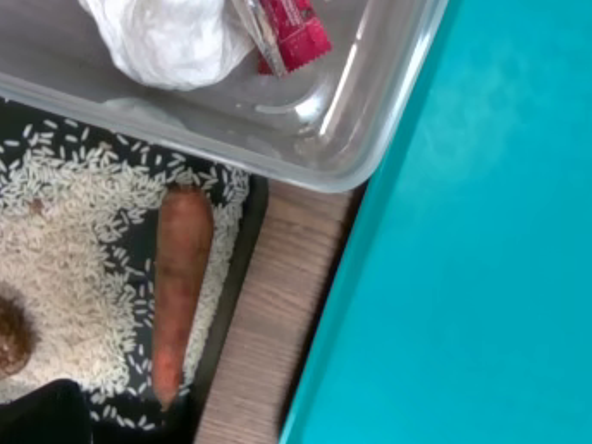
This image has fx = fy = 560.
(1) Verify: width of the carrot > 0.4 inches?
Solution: yes
